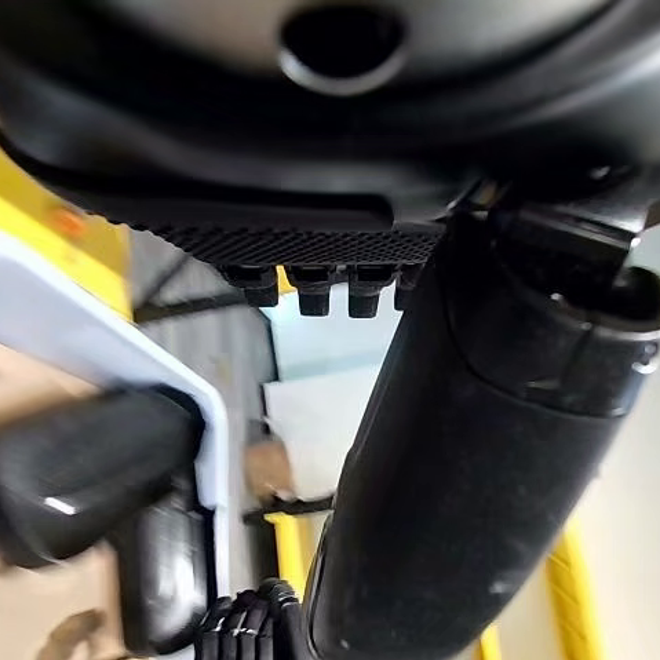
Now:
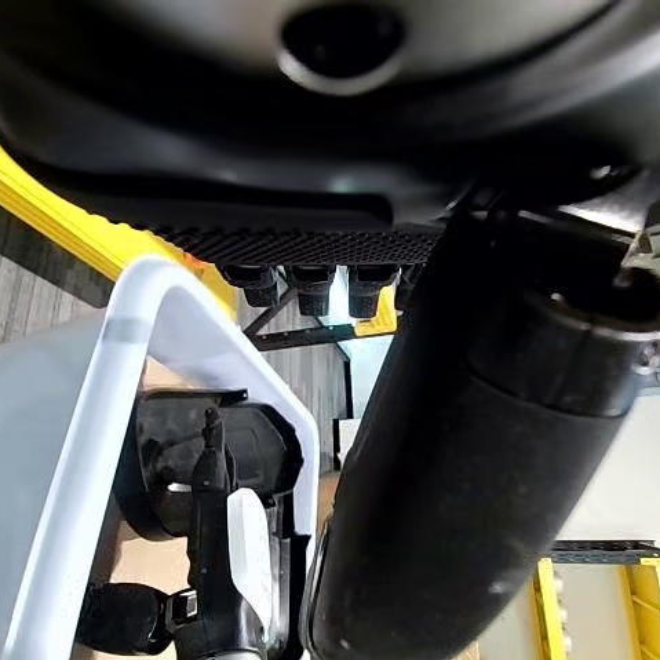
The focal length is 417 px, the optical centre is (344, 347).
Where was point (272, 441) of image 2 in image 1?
[173, 417]
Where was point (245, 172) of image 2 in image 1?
on the gripper
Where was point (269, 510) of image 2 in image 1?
[174, 490]
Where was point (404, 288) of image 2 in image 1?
on the gripper
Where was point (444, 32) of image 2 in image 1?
on the gripper
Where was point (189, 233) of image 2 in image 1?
on the gripper
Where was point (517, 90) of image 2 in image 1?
on the gripper
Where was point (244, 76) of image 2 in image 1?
on the gripper
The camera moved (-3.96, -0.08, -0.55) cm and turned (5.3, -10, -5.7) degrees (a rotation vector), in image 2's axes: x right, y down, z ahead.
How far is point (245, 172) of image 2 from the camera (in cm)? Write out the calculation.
Same point in image 1: it moves with the camera, so can't triangulate
Depth by eye ~ 5.5 cm
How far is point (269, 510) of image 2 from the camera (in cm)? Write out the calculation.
Same point in image 1: (174, 490)
Lens distortion: small
With the camera's turn undone = (174, 490) rotated by (-5.3, 10, 5.7) degrees = (235, 511)
Shift in x = 235 - 269 = -34 px
Pixels from centre = 235 - 344 = -109 px
Depth = (focal length * move right - pixels from centre * move ahead) / shift = (417 * (-3.96) - (-109) * (-0.55)) / (-34) = (-1651.32 - 59.95) / (-34) = -1711.27 / (-34) = 50.3 cm
